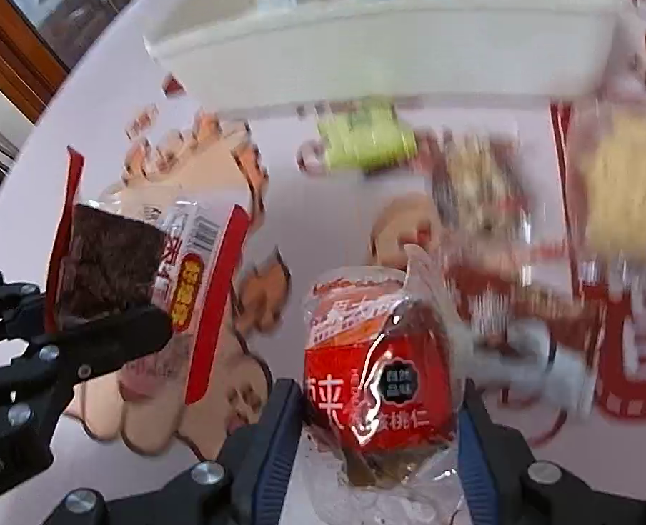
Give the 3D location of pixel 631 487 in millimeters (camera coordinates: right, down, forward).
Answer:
(134, 100, 138)

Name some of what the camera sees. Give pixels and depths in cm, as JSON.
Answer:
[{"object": "red walnut packet", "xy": [376, 378], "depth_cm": 9.9}]

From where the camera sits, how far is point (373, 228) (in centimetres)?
24.4

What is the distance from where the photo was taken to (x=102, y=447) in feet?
0.793

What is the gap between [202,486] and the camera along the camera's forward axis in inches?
2.89

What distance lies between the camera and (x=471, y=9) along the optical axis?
0.194m

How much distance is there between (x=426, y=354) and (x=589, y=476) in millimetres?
126

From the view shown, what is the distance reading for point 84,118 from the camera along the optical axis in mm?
456

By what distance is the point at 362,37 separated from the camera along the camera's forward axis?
23.3 centimetres

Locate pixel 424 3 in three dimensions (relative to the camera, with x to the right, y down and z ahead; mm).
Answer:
(50, -139, 199)

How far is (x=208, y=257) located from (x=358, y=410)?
0.098 meters

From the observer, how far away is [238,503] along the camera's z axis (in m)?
0.070

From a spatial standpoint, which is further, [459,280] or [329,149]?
[329,149]

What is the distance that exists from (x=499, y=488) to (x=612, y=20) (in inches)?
9.26

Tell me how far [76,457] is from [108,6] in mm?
1678

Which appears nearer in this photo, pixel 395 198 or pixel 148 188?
pixel 395 198

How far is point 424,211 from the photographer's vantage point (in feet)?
0.782

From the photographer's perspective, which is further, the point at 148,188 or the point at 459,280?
the point at 148,188
